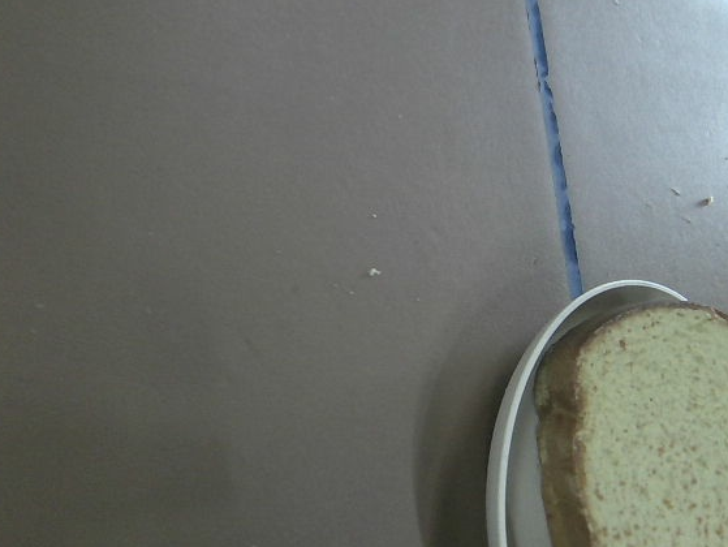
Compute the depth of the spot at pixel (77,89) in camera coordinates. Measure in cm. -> 20.4 centimeters.
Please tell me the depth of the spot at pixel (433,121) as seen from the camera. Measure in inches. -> 11.1 inches.
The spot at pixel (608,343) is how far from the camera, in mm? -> 251 millimeters.
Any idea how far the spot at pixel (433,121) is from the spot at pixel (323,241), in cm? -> 8.5 centimeters.
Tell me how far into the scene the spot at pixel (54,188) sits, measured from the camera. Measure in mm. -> 196 millimeters.
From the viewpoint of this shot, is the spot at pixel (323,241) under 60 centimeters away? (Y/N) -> Y.
